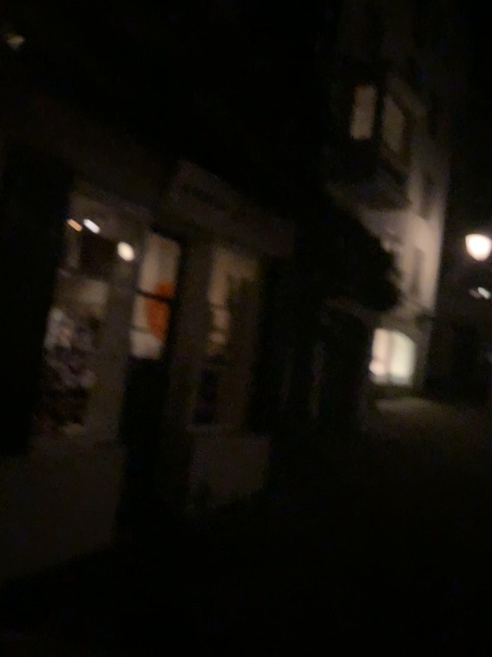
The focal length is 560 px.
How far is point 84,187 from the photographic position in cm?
352

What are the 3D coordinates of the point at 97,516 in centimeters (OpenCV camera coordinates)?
(-101, 132, 379)

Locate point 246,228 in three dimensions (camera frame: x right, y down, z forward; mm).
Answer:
(8, -799, 4781)

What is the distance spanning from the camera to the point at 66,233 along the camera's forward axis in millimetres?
3395

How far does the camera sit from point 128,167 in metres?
3.73

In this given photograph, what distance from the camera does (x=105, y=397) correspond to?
402cm

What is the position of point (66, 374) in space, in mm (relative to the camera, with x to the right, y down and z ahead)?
(-1217, 363, 3787)

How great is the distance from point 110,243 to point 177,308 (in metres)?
1.04

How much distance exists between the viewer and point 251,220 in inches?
187

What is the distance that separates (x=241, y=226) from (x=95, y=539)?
267 cm

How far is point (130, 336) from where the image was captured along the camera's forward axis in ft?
14.0

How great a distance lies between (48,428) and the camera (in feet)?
11.4

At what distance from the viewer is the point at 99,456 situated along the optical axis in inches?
151

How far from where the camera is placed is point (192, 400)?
15.6 ft
